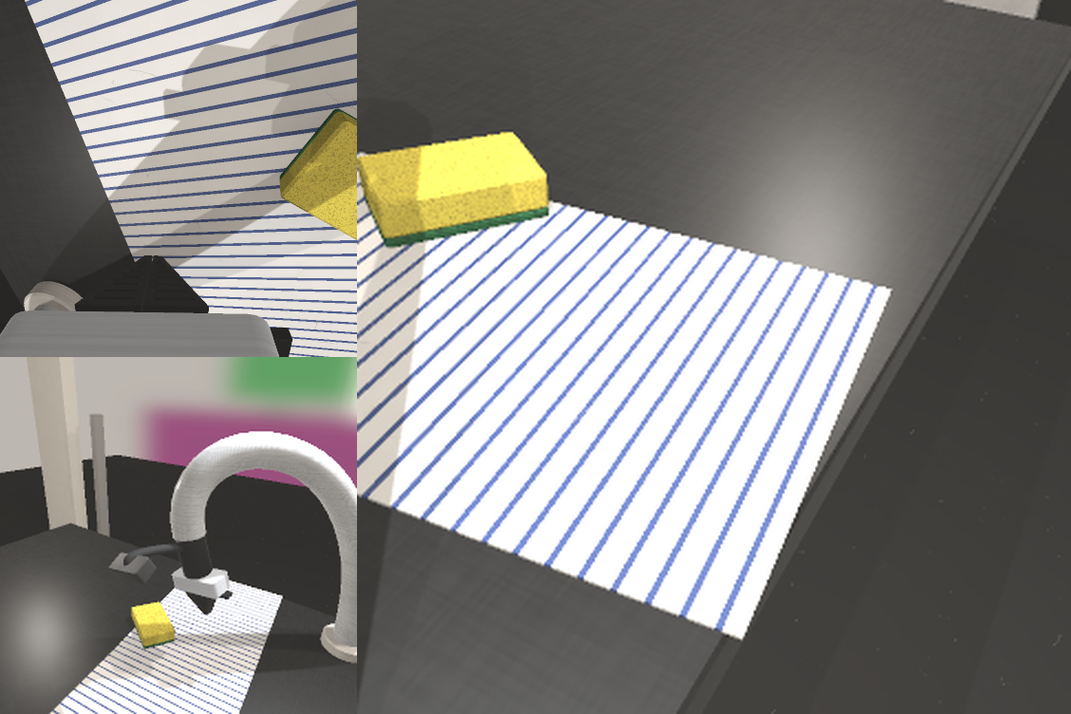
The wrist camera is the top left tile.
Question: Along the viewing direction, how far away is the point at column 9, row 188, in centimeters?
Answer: About 32.0 centimeters from the camera.

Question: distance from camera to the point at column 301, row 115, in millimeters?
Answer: 203 millimeters from the camera.

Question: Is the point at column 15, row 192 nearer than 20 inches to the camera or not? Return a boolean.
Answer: True

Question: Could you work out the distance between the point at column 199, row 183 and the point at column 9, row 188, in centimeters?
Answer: My estimate is 21.5 centimeters.

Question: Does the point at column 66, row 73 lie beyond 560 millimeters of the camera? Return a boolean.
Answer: False

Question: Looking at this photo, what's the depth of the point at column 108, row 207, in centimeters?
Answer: It's 29.5 centimeters away.

